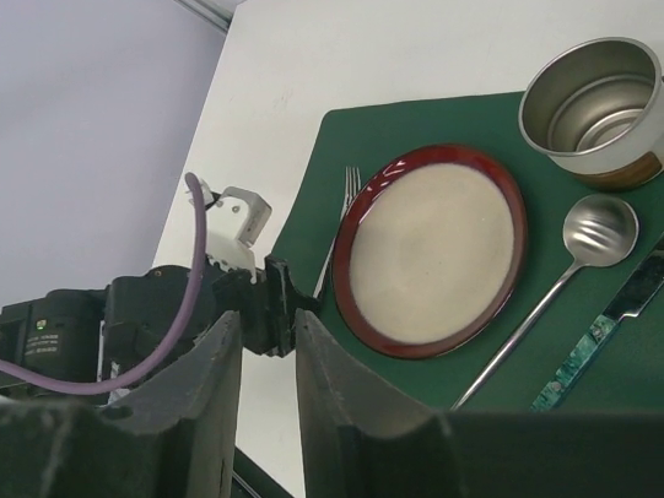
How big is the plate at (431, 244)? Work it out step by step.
Actual size ≈ 19.7 cm
Edge pixels: (367, 345), (492, 158)
Size in the image = √((492 - 367)² + (345 - 158)²) = 225 px
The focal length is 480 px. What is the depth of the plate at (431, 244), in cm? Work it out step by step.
Distance from the camera = focal length · actual size / size in the image = 480 · 19.7 / 225 = 42.0 cm
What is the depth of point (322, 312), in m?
0.532
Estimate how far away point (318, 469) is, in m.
0.094
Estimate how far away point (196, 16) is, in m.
0.964
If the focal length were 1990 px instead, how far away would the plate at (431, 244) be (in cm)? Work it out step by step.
Distance from the camera = focal length · actual size / size in the image = 1990 · 19.7 / 225 = 174.2 cm
